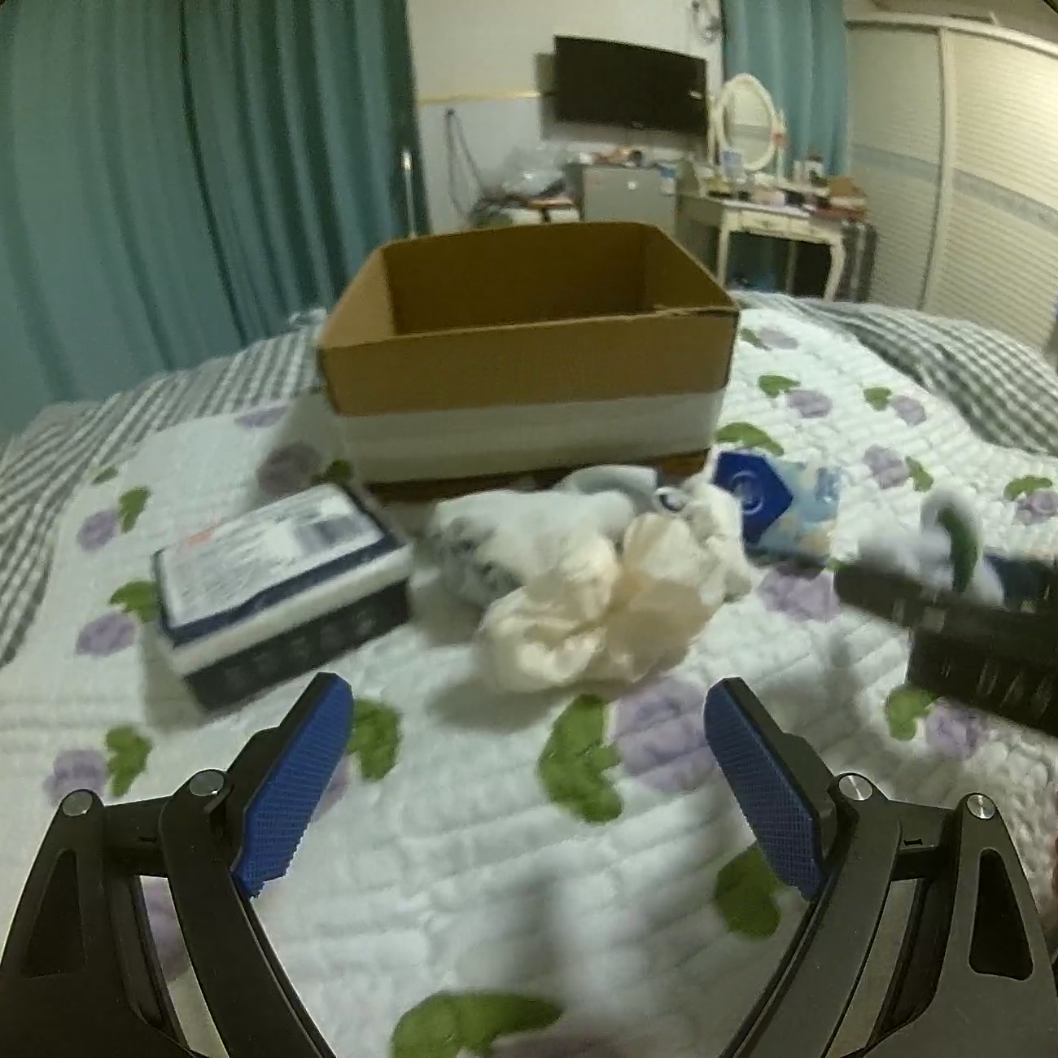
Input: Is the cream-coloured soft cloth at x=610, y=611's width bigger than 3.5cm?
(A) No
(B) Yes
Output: (B)
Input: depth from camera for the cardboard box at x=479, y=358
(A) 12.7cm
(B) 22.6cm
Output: (B)
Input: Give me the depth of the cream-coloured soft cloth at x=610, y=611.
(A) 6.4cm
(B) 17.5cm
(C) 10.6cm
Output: (B)
